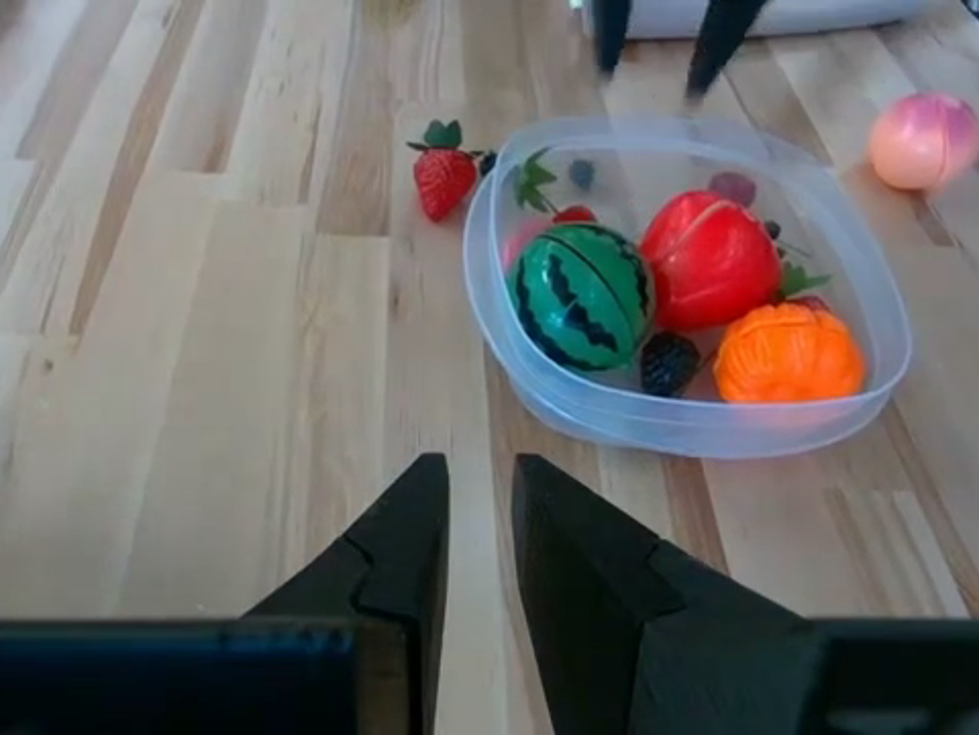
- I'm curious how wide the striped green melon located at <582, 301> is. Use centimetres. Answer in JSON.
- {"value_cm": 5.0}
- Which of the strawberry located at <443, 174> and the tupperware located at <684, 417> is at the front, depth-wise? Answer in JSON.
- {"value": "tupperware"}
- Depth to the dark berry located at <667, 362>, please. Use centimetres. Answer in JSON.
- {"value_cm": 26.6}
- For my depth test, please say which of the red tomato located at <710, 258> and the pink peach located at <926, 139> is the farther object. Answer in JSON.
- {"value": "pink peach"}
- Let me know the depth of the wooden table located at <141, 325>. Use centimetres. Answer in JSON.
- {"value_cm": 29.5}
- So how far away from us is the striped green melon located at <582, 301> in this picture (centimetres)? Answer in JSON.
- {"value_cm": 23.8}
